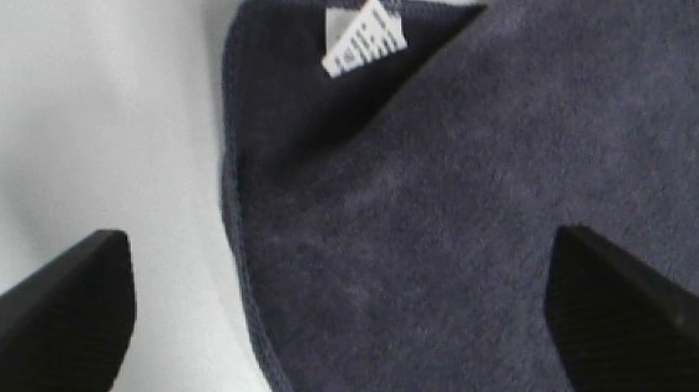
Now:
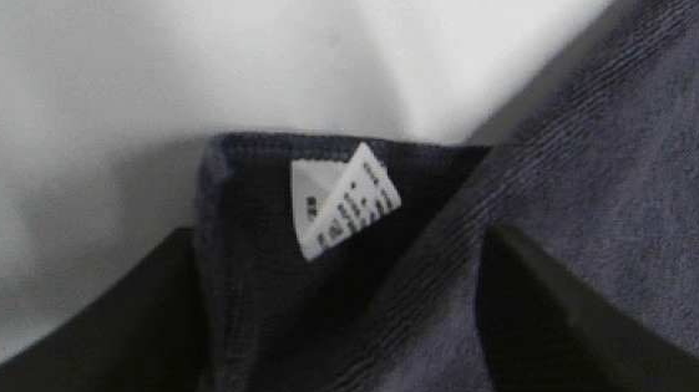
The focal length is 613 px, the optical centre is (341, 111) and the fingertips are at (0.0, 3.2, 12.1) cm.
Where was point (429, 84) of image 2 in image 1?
out of view
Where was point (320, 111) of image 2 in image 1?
out of view
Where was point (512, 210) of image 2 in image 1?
[499, 49]
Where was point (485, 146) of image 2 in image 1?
[485, 4]
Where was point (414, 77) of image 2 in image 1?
out of view
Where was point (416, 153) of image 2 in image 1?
[427, 9]
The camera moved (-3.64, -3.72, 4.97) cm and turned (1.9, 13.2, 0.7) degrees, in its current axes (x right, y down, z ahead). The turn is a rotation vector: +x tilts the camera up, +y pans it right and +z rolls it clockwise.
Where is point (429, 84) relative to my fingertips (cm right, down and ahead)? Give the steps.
Match in image 1: out of view, so can't triangulate
Depth by eye ≈ 15.1 cm
Right of the camera = (x - centre x) * depth / focal length = (429 - 341) * 15.1 / 613 = 2.2 cm
Down from the camera = (y - centre y) * depth / focal length = (84 - 111) * 15.1 / 613 = -0.7 cm
From the fingertips = (right, down, depth) - fingertips = (2.2, -0.7, 15.1) - (0.0, 3.2, 12.1) = (2.2, -3.9, 3.0) cm
Between the fingers? no
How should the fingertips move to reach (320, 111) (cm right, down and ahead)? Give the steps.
Match in image 1: out of view, so can't triangulate
Depth by eye ≈ 13.7 cm
Right of the camera = (x - centre x) * depth / focal length = (320 - 341) * 13.7 / 613 = -0.5 cm
Down from the camera = (y - centre y) * depth / focal length = (111 - 111) * 13.7 / 613 = 0.0 cm
From the fingertips = (right, down, depth) - fingertips = (-0.5, 0.0, 13.7) - (0.0, 3.2, 12.1) = (-0.5, -3.2, 1.6) cm
Between the fingers? no
